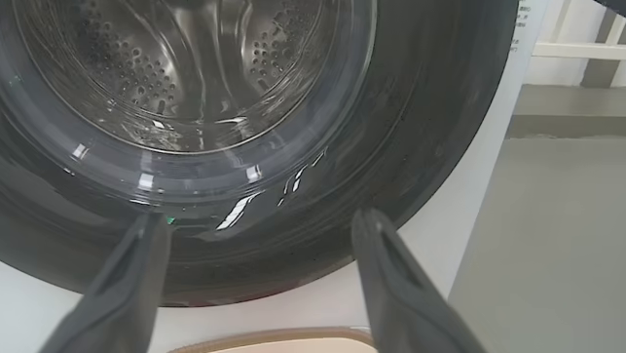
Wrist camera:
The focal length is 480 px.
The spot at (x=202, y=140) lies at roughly 447 mm from the camera.
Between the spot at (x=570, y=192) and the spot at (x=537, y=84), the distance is 531 mm.
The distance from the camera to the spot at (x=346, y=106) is 420 mm.
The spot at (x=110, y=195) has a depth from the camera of 416 mm.
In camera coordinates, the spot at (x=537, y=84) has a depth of 1555 mm.
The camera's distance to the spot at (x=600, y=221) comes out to 1065 mm.
